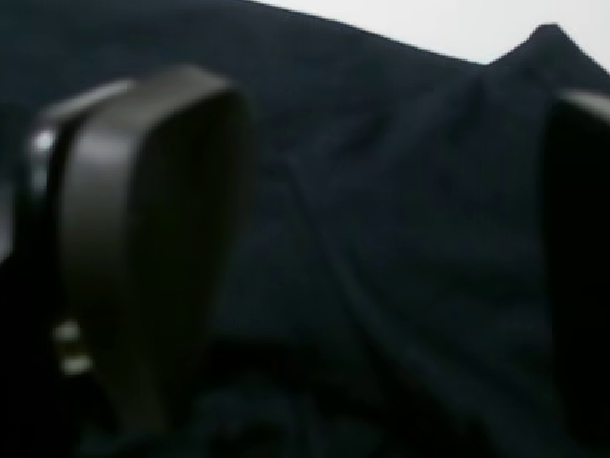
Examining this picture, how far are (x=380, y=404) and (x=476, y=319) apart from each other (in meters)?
0.036

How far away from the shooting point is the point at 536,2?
275 mm

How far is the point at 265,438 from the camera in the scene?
0.682 feet

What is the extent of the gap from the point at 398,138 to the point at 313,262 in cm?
4.8

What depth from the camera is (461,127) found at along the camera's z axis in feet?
0.804

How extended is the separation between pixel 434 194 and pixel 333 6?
7.8 centimetres

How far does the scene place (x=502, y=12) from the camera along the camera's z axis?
27.2 cm

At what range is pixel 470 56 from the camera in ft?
0.865

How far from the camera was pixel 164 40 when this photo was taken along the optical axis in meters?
0.259

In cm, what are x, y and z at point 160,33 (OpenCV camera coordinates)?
(-4.5, -6.2, 26.0)

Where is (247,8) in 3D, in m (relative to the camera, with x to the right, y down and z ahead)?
(-0.018, -0.072, 0.262)

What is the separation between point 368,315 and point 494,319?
0.036 metres

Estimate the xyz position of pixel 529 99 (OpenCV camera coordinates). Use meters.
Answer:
(0.072, -0.041, 0.252)

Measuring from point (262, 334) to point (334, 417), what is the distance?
0.094ft

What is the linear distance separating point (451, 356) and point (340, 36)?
0.109 m

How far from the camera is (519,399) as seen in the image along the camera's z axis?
0.213m

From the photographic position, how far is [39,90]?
0.251 m

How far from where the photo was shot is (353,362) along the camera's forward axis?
0.215 m
